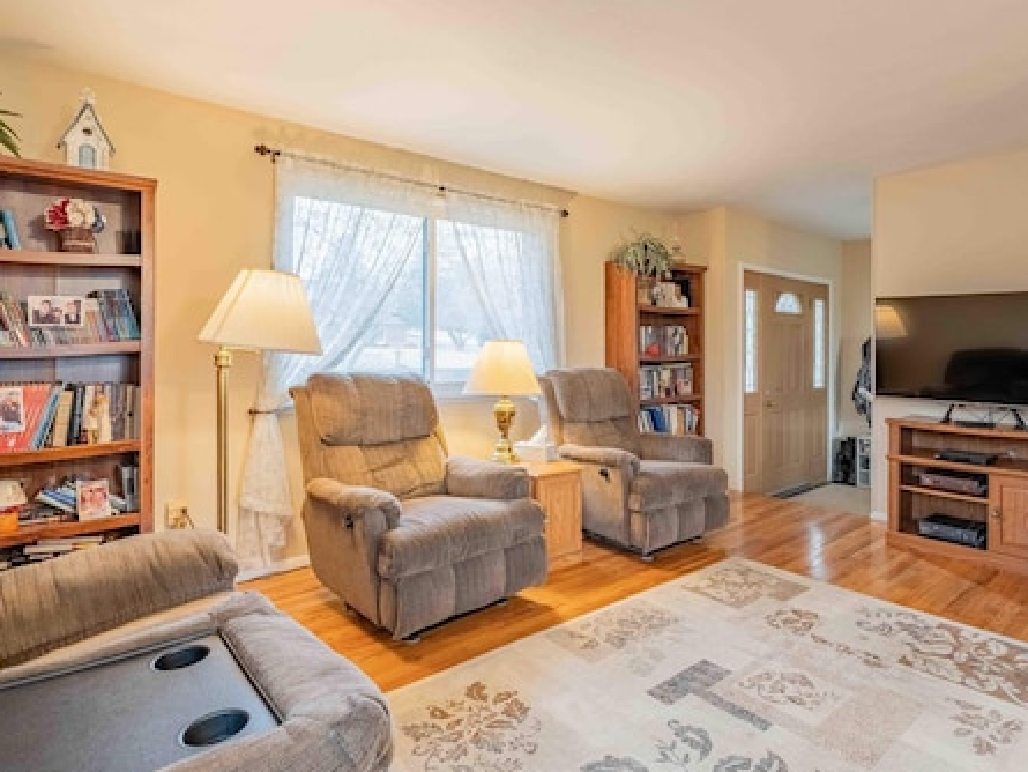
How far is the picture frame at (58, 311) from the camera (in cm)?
238.1
